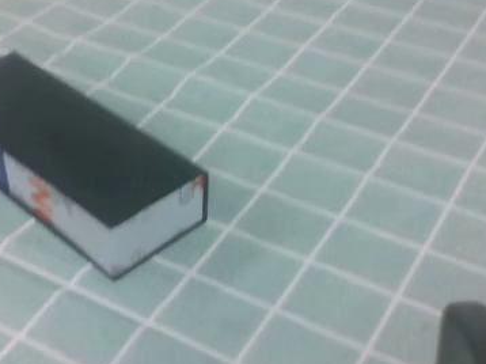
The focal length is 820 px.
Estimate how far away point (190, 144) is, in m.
0.515
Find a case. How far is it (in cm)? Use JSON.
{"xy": [67, 144], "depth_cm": 45.0}
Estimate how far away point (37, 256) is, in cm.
43.6
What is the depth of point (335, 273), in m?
0.432
